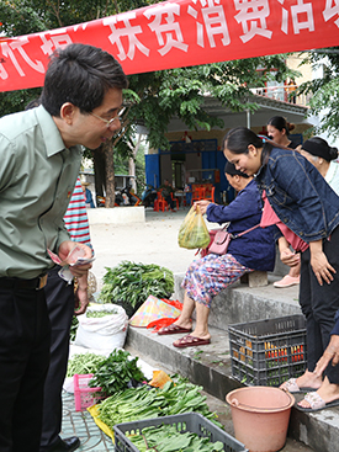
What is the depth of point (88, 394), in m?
4.074
